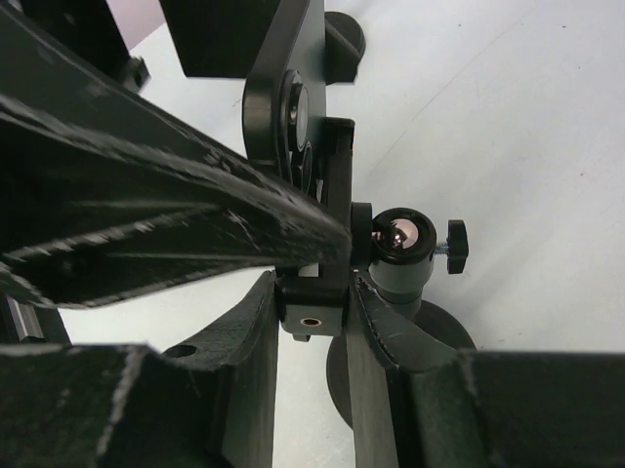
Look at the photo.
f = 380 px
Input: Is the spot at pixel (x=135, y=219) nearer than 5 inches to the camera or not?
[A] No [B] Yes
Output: B
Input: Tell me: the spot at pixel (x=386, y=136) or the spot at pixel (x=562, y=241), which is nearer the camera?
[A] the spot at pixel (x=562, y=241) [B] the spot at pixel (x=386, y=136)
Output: A
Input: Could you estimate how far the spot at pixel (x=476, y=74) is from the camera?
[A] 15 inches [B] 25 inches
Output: A
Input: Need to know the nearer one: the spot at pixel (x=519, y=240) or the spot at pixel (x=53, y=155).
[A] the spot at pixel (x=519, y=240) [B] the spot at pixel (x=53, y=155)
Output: B
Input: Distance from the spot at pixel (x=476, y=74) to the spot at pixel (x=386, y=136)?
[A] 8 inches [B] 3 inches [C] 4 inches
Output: C
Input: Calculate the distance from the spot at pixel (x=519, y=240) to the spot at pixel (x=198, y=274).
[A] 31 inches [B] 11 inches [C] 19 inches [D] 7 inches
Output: B
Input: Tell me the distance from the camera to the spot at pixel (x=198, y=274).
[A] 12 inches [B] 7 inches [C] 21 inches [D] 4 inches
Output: D
